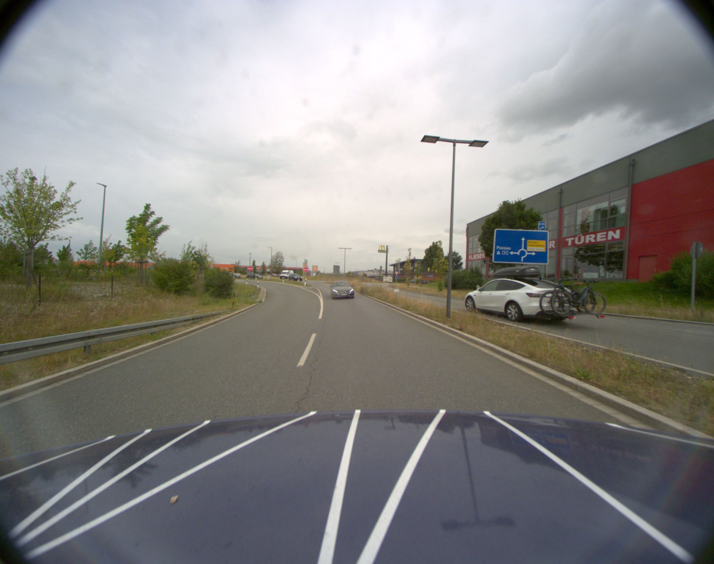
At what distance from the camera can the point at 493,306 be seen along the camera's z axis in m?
10.2

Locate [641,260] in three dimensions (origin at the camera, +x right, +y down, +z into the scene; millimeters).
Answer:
(23032, -1952, 20434)

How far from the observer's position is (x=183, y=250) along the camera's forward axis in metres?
44.2

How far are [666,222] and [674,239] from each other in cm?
145

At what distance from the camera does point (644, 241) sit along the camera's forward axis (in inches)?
794

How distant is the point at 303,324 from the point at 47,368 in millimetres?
6460

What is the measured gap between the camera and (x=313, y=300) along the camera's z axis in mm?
20655

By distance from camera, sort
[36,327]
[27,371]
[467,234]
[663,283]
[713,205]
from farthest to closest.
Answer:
[467,234]
[713,205]
[663,283]
[36,327]
[27,371]

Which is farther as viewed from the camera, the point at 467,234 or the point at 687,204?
the point at 467,234

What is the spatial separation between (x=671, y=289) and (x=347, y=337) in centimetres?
2162

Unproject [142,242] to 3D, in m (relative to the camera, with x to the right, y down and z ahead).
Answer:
(-14.72, -2.88, 17.12)

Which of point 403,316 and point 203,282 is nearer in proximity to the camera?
point 403,316

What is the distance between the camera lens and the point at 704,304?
12.8 meters

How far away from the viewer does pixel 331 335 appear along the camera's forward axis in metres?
7.79

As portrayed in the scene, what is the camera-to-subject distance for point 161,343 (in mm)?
6892

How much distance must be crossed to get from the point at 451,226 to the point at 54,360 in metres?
10.9

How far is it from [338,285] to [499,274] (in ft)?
102

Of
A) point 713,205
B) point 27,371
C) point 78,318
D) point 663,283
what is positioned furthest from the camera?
point 713,205

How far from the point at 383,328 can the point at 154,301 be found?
13.7 m

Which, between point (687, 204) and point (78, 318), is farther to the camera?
point (687, 204)

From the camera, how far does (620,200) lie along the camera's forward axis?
2199 cm

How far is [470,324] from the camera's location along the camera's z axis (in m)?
8.85

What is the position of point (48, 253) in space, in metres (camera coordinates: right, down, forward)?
(-19.61, -1.99, 15.87)
